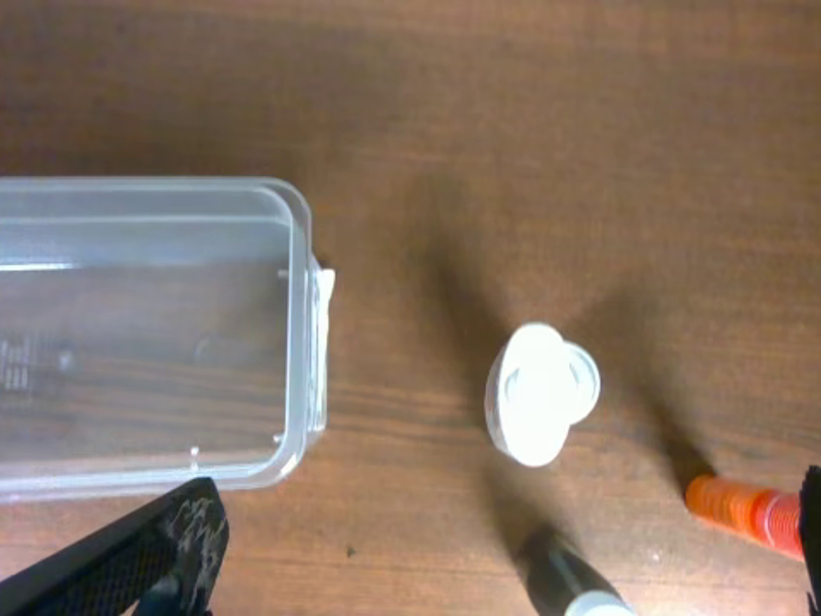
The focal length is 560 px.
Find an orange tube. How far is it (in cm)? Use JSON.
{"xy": [758, 512], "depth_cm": 26.0}
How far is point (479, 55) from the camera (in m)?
0.383
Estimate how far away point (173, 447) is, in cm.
31.6
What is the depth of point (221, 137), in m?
0.356
